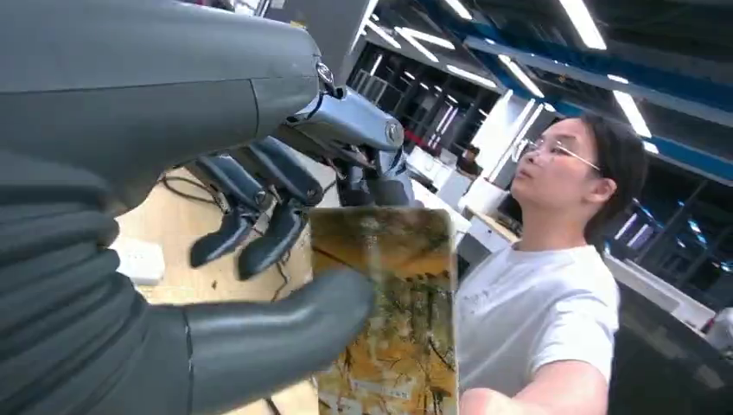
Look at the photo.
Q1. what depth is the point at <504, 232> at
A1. approximately 98.9 inches

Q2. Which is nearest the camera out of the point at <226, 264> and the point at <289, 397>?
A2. the point at <289, 397>

